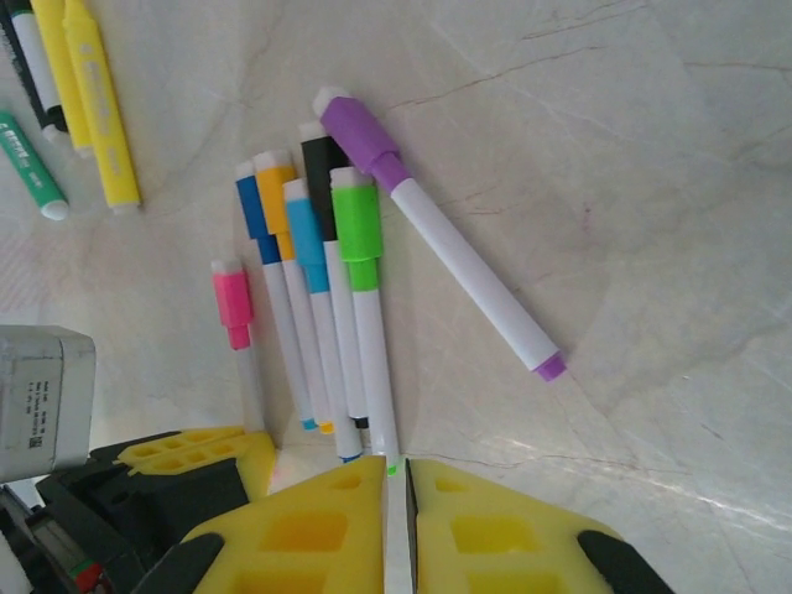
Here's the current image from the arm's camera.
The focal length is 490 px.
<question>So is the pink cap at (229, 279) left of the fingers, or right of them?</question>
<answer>The answer is left.</answer>
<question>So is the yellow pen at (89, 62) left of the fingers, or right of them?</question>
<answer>The answer is left.</answer>
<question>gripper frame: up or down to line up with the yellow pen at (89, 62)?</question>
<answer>It's up in the gripper's frame.</answer>
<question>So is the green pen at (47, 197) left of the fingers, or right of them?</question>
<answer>The answer is left.</answer>
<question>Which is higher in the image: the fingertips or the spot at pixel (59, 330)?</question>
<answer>In the image, the spot at pixel (59, 330) appears higher than the fingertips.</answer>
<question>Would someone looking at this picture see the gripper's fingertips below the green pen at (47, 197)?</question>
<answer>Yes.</answer>
